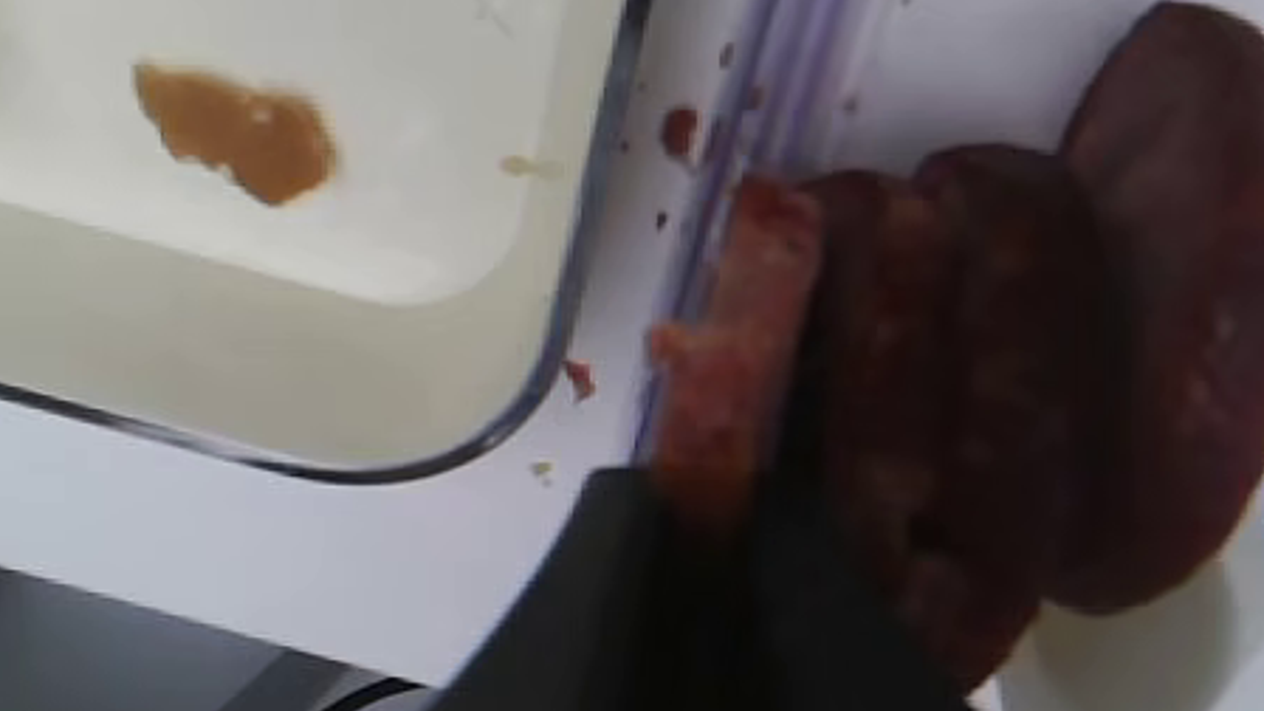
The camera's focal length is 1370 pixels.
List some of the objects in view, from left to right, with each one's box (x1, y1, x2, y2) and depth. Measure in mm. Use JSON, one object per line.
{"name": "red sausage slice", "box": [810, 172, 959, 598], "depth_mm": 122}
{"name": "red sausage slice", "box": [917, 147, 1120, 677], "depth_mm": 120}

